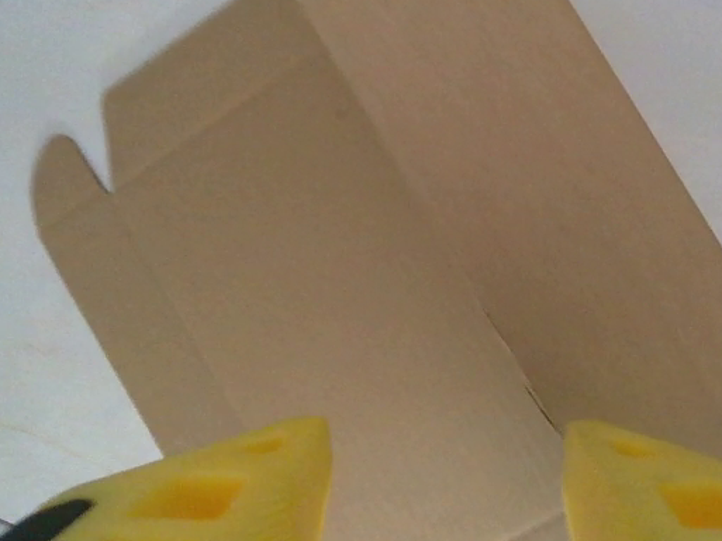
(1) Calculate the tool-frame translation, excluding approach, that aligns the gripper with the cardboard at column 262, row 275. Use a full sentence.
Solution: The in-plane displacement from the gripper axis to the cardboard at column 262, row 275 amounts to 9.7 cm left and 7.3 cm down.
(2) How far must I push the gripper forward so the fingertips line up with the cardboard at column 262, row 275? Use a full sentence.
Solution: The gripper's remaining advance to be level with the cardboard at column 262, row 275 is 18.5 cm.
